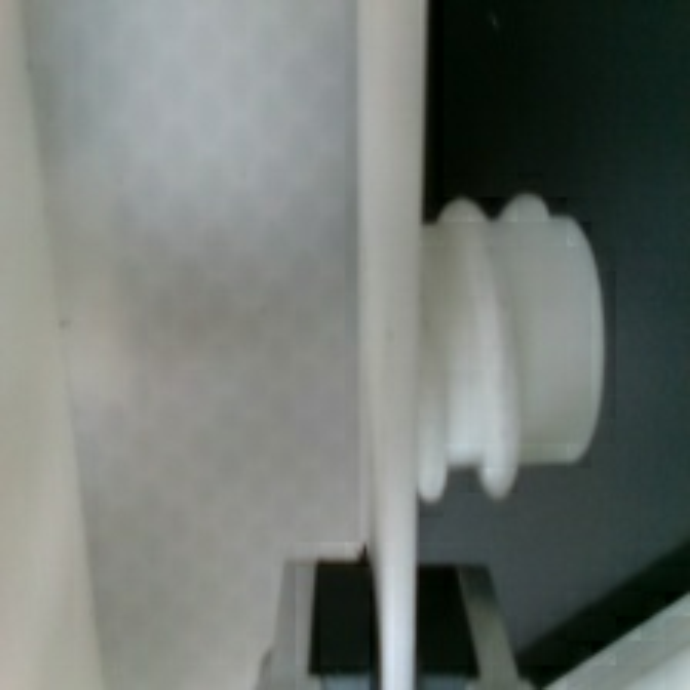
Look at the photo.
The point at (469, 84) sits ten centimetres from the camera.
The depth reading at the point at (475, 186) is ten centimetres.
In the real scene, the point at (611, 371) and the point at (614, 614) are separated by four centimetres, point to point.
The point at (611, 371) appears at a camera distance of eleven centimetres.
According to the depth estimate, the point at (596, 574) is twelve centimetres from the camera.
